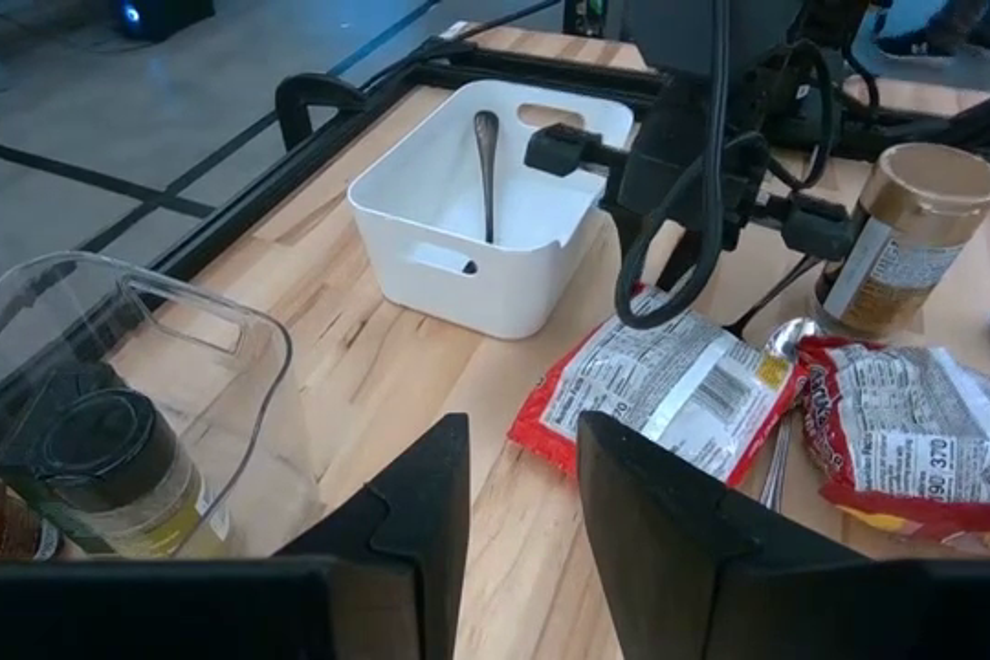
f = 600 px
**To set a cup down right next to the packet near <695, 387>, which side of the image should it go on, right or left?**
right

**A gripper heading camera-right to come level with the packet near <695, 387> halts here. Which error is this, overshot or stopped short?**
stopped short

